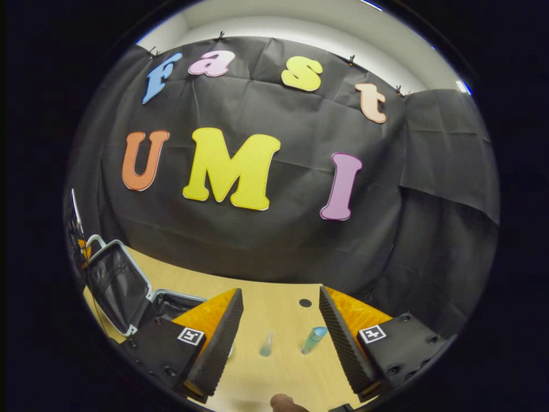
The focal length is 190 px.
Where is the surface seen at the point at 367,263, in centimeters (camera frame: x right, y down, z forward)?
(50.6, 34.1, 88.6)

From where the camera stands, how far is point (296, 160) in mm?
728

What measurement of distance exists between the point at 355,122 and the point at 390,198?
48.2cm

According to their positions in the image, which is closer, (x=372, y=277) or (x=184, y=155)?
(x=184, y=155)

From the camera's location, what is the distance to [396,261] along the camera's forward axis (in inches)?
34.63

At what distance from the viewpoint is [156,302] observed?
1.525 feet

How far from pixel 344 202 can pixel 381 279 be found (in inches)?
25.34

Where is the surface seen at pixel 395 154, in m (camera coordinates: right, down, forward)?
(0.662, -0.344, 0.855)

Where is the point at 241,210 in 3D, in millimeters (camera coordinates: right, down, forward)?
(-132, 20, 741)

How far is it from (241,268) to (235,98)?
0.857 m

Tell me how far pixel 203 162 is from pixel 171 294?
23.07 inches

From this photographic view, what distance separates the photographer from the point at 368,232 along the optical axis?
867mm

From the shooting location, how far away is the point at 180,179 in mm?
721

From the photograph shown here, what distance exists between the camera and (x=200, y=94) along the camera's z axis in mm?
673

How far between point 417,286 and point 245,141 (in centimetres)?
119.0

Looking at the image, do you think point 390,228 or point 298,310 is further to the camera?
point 390,228

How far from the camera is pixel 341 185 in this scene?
2.457ft

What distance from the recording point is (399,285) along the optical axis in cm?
81.6

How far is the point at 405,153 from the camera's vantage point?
0.875 m

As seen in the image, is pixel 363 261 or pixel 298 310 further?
pixel 363 261

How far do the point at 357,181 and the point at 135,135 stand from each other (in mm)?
1080
